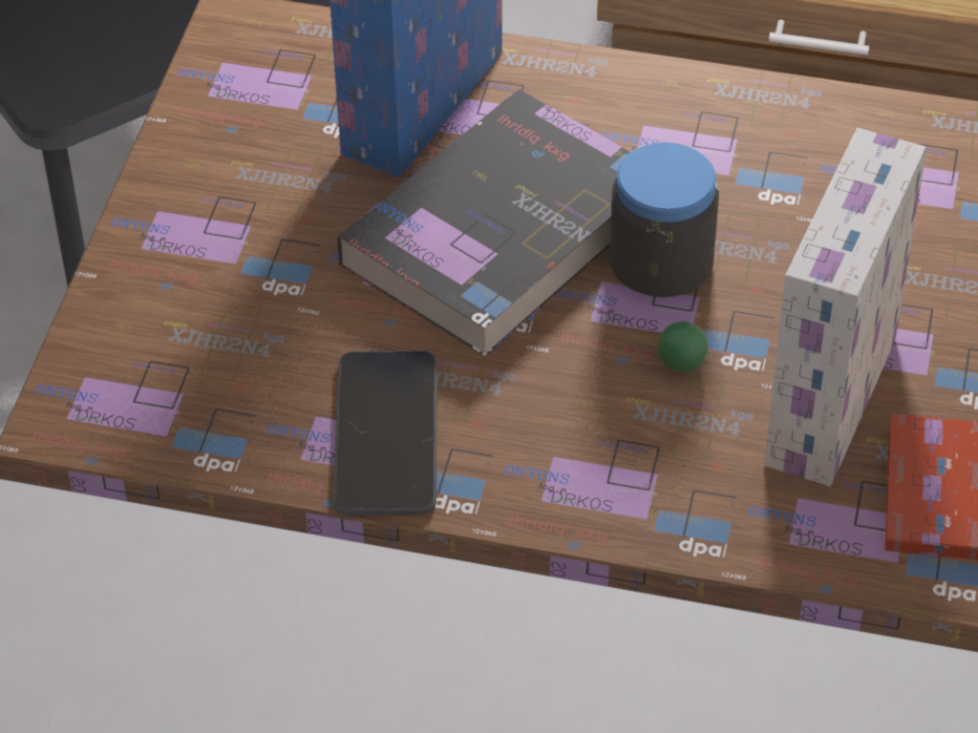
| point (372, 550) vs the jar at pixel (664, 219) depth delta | 1.0 m |
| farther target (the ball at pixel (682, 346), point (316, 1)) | point (316, 1) |
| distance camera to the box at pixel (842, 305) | 1.8 m |
